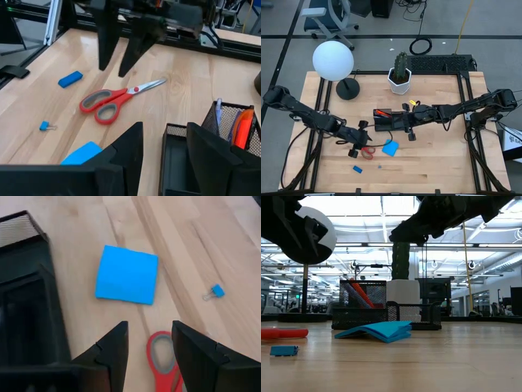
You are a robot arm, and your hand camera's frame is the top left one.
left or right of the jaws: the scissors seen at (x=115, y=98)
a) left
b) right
a)
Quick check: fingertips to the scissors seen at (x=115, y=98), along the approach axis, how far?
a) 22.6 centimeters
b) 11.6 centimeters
a)
